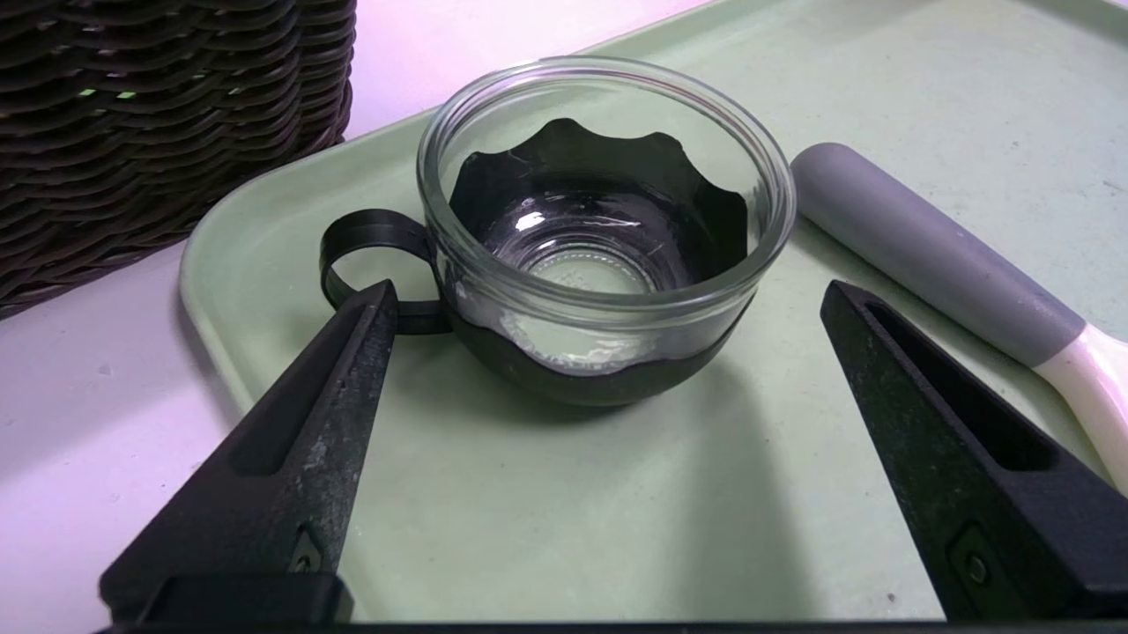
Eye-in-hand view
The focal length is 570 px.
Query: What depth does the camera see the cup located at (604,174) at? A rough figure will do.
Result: 6 inches
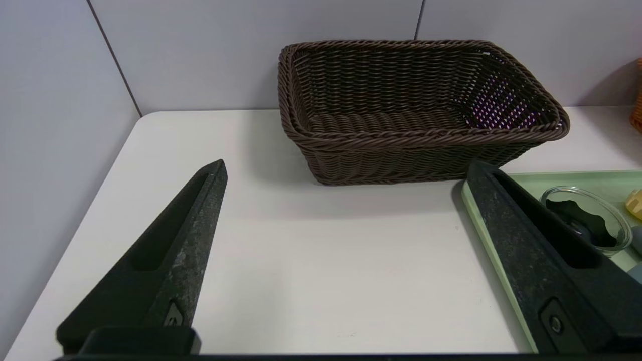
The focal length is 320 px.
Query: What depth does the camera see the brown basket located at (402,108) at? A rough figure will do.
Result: 19 inches
